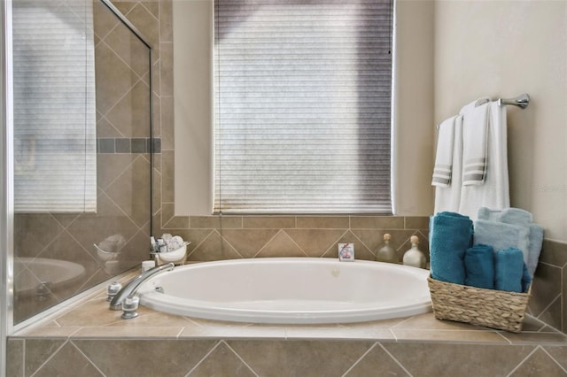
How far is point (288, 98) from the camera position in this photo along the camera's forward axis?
2072mm

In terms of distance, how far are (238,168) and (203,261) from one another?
1.96 ft

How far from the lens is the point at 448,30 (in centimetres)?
191

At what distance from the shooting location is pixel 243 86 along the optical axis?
6.80 ft

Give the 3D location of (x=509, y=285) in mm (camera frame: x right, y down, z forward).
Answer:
(680, 291, 1032)

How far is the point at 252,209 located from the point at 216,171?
320mm

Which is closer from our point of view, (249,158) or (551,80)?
(551,80)

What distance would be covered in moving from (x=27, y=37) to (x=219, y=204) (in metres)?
1.20

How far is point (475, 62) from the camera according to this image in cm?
164

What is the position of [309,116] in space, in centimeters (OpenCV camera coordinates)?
(16, -44, 207)

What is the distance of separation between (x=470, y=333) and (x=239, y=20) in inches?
77.2

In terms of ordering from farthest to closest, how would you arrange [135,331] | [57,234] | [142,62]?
[142,62]
[57,234]
[135,331]

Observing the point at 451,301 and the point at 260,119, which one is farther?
the point at 260,119

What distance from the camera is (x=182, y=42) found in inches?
81.2

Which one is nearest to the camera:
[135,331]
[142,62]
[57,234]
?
[135,331]

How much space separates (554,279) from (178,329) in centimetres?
122

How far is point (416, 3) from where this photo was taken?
2.05m

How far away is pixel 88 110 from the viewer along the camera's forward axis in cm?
150

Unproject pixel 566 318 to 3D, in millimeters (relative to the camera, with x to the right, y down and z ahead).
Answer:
(875, 401, 1062)

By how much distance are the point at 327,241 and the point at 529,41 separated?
4.36 ft

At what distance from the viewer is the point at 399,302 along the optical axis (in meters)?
1.20

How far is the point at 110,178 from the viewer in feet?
5.50

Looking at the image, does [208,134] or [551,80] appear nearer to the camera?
[551,80]
